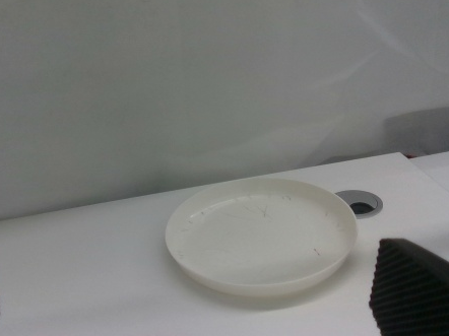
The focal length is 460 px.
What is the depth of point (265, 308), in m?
0.37
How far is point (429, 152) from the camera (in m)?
0.65
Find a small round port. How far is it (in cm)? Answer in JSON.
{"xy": [362, 203], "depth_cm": 48.4}
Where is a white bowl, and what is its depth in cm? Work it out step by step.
Position in the image: (260, 231)
Edges: (166, 238), (357, 238)
Apparent size = 357 − 166 = 191 px
Real size ≈ 17.6 cm
Depth = focal length × real size ÷ apparent size = 460 × 17.6 ÷ 191 = 42.4 cm
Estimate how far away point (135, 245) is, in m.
0.49
